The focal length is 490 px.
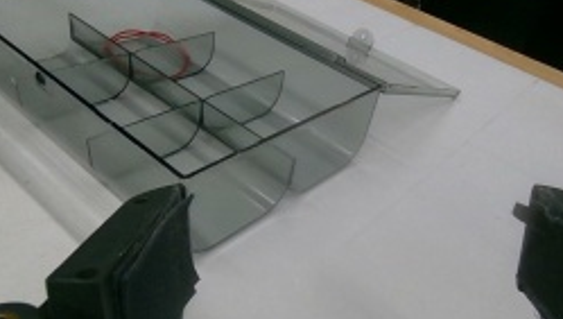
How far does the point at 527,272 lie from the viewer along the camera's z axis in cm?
9.1

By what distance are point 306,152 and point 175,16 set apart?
0.166m

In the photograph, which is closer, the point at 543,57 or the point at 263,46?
the point at 263,46

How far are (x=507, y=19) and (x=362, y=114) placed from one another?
1629 mm

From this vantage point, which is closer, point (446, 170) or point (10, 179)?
point (10, 179)

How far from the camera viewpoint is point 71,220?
8.12 inches

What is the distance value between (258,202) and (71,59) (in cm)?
17.2

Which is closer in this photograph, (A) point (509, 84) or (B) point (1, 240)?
(B) point (1, 240)

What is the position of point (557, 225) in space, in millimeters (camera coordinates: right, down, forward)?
(48, 11, 82)

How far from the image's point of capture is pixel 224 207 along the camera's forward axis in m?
0.195

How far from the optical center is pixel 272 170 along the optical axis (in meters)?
0.207

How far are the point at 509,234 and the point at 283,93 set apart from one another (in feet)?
0.475

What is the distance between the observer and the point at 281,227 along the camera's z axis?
0.218 m

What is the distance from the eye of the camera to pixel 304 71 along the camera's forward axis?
0.274m

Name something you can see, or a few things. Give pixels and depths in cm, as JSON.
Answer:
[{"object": "box", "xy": [10, 57], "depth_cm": 23.0}]

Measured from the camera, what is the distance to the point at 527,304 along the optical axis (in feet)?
0.653

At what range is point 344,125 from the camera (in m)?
0.235

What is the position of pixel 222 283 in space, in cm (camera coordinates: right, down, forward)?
(-2.2, 4.8, 18.9)
